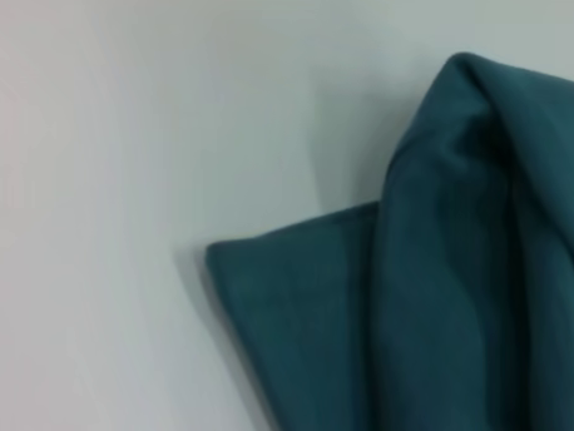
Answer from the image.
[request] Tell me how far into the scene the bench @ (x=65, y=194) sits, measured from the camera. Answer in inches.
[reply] Close to 9.1in.
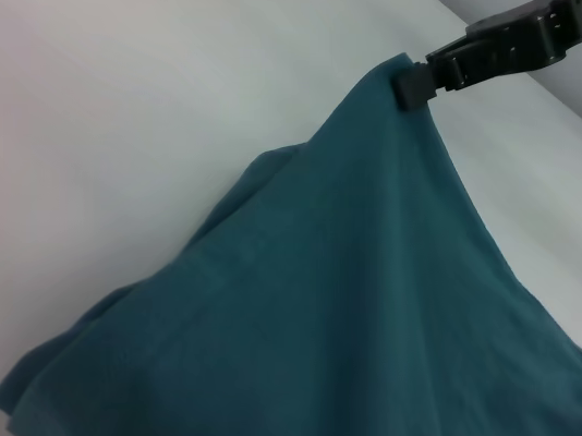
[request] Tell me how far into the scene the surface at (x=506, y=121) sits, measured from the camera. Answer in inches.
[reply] Close to 24.9in.
